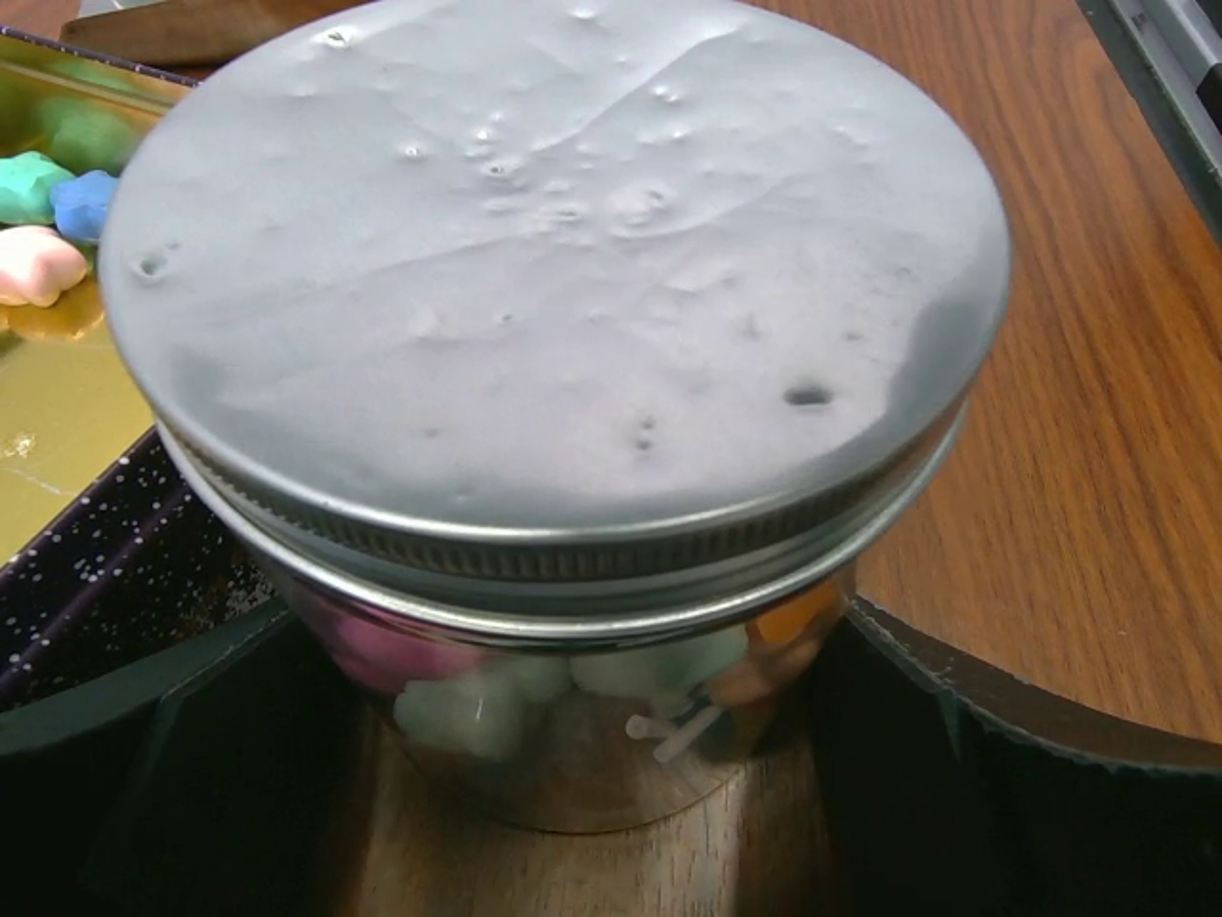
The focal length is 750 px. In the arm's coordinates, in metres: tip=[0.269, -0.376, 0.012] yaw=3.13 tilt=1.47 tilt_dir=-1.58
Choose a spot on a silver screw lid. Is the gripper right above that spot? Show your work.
Silver screw lid: at (556, 287)
Going straight down, the gripper lands at: (582, 587)
Error right in the picture ≈ 0.004 m
Error up in the picture ≈ -0.019 m (as if seen from straight overhead; perspective puts the point's pixel above the landing spot)
Picture right, in the arm's axes = (cos(yaw), sin(yaw)) = (cos(3.13), sin(3.13)) = (-1.000, 0.012)
Picture up, in the arm's axes = (-sin(yaw), cos(yaw)) = (-0.012, -1.000)
Move = error right × picture right + error up × picture up = 0.004 × (-1.000, 0.012) + (-0.019) × (-0.012, -1.000) = (-0.004, 0.019) m
Target = tip + move = (0.269, -0.376) + (-0.004, 0.019) = (0.265, -0.357) m
Length of the move = √((-0.004)² + 0.019²) = 0.019 m
Lined up (within 0.02 m)? 0.019 < 0.02, so yes
